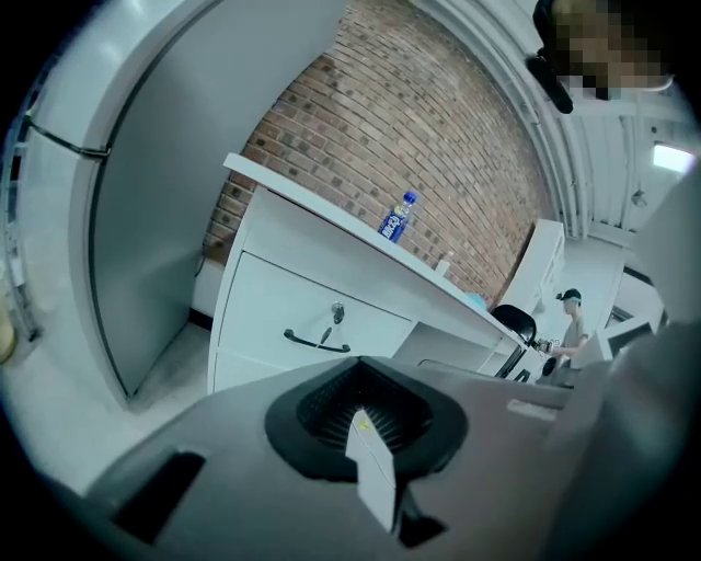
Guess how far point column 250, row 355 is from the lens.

0.226 m.

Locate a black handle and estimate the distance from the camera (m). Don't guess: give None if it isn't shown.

column 330, row 347, 0.253 m

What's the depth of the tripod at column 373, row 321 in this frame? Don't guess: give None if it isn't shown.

None

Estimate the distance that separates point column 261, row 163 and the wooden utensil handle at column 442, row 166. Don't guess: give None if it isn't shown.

None

